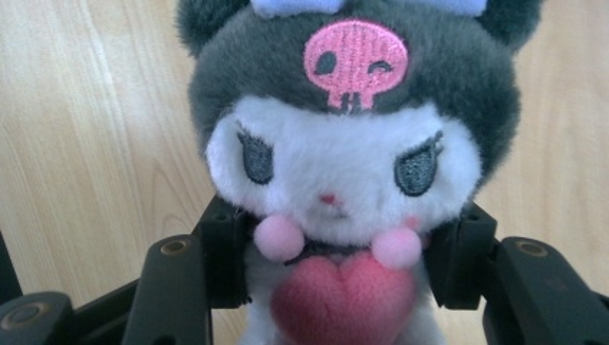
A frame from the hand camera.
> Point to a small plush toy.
column 345, row 166
